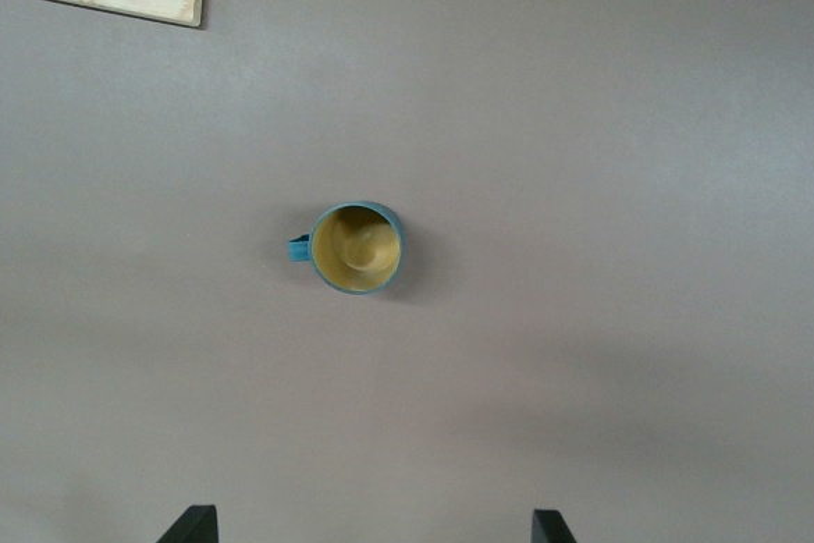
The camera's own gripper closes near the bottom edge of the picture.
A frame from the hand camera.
the cup at x=354, y=242 left or right of hand ... Left.
the cup at x=354, y=242 above/below tool axis (wrist cam) ... 9.9 centimetres up.
